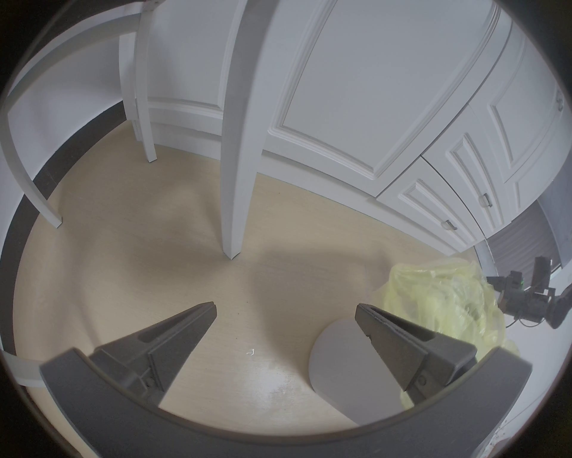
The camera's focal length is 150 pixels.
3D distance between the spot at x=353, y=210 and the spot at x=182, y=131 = 23 inches.
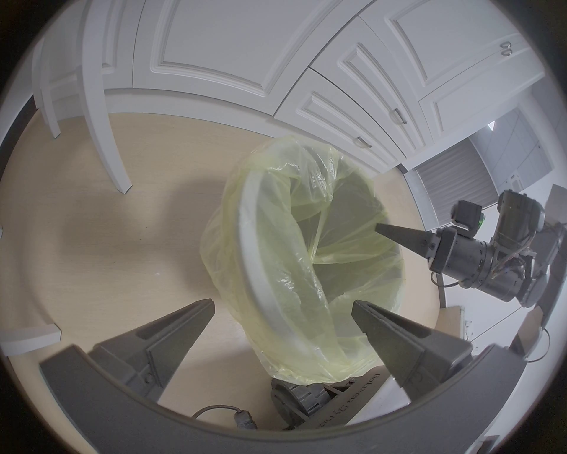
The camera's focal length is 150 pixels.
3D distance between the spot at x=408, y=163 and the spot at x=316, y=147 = 95 inches.
